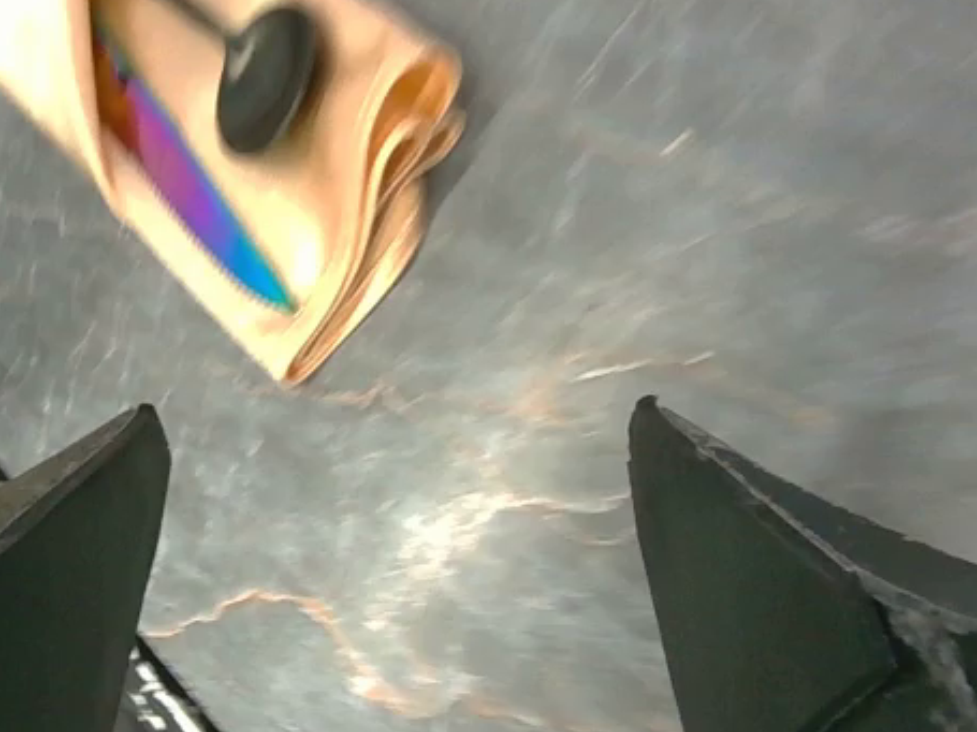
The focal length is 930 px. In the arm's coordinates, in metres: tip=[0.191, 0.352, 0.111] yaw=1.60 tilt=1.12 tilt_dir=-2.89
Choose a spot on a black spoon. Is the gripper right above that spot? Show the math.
Black spoon: at (273, 46)
Going straight down, the gripper lands at: (562, 453)
Offset right in the image ≈ -0.075 m
Offset up in the image ≈ 0.117 m
Image right, in the arm's axes = (cos(yaw), sin(yaw)) = (cos(1.60), sin(1.60)) = (-0.029, 1.000)
Image up, in the arm's axes = (-sin(yaw), cos(yaw)) = (-1.000, -0.029)
Move = offset right · image right + offset up · image up = -0.075 · (-0.029, 1.000) + 0.117 · (-1.000, -0.029) = (-0.115, -0.078) m
Goal = tip + move = (0.191, 0.352) + (-0.115, -0.078) = (0.076, 0.274) m
Distance to move = √((-0.115)² + (-0.078)²) = 0.139 m
Lined up (within 0.02 m)? 0.139 ≥ 0.02, so no
